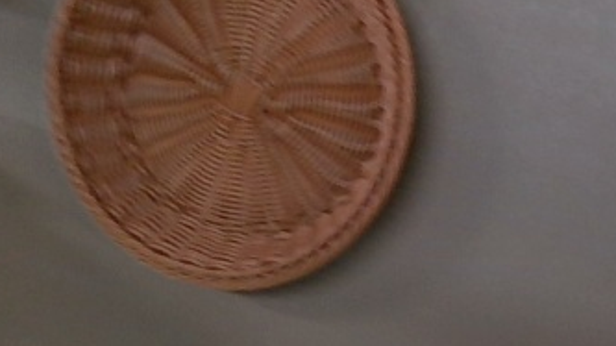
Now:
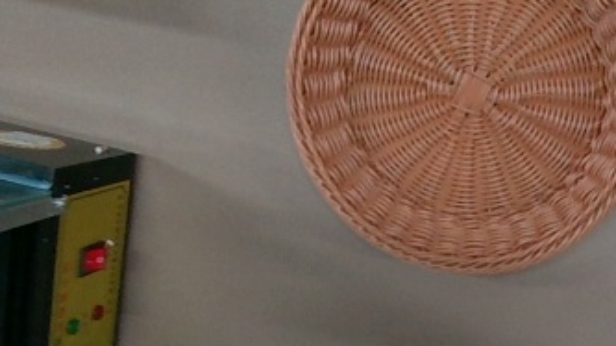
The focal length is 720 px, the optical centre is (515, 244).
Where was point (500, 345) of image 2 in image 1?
out of view
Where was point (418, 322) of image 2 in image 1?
[176, 338]
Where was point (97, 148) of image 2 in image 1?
out of view
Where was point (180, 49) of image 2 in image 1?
out of view
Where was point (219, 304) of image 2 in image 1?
out of view
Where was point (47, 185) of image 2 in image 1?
out of view
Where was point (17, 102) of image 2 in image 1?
out of view
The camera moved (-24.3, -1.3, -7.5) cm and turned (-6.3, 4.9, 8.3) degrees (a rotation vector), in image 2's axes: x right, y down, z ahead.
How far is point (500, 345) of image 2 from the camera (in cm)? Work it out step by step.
In image 1: out of view, so can't triangulate
Estimated depth ≈ 67.4 cm
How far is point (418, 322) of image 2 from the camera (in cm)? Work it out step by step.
In image 1: (176, 338)
Lens distortion: small
Without the rotation = (176, 338) rotated by (6.3, -4.9, -8.3) degrees = (115, 315)
Parallax in x = 115 - 418 = -303 px
Pixels from centre = 115 - 515 = -400 px
Depth = (focal length × move right - pixels from centre × move ahead) / parallax = (720 × (-24.3) - (-400) × (-7.5)) / (-303) = (-17496 - 3000) / (-303) = -20496 / (-303) = 67.6 cm
